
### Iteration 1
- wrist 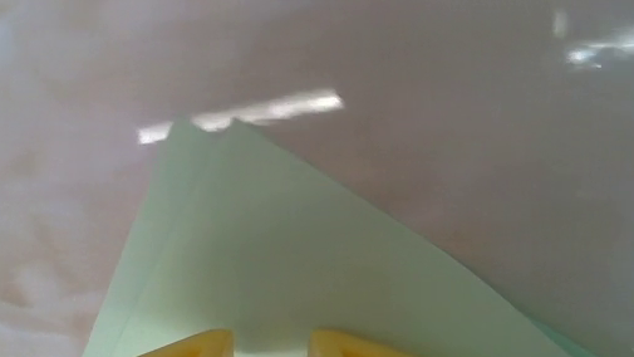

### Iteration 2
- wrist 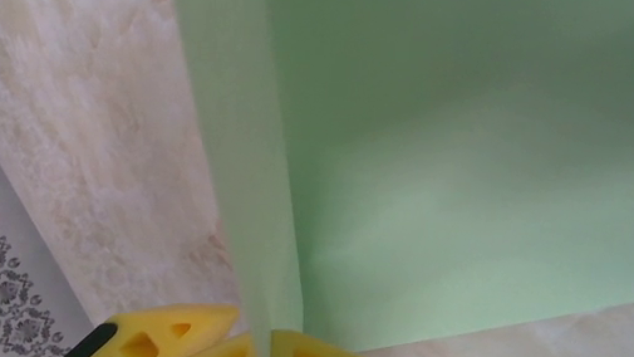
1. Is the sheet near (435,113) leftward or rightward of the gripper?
right

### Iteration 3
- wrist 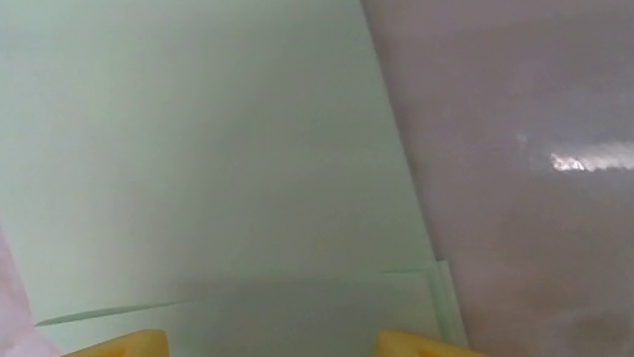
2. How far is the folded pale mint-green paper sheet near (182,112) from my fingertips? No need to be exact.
about 2 inches

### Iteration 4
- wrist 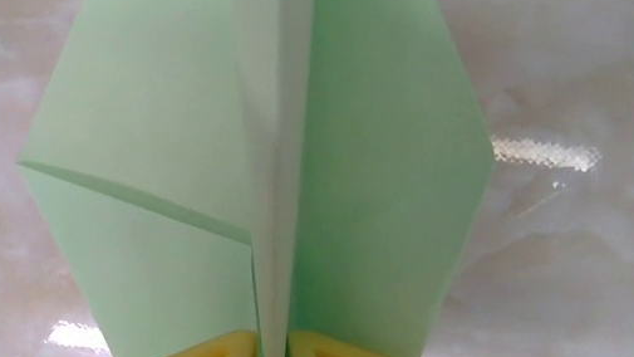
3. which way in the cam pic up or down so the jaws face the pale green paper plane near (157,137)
up
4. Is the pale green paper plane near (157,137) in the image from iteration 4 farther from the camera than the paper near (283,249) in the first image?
yes
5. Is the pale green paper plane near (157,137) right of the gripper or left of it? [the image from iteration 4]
left
